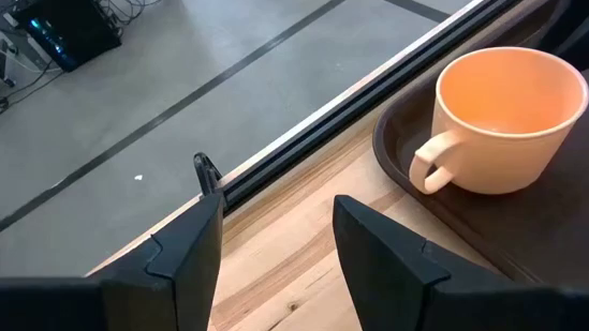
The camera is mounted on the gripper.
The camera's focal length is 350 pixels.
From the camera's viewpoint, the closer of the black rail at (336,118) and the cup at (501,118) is the cup.
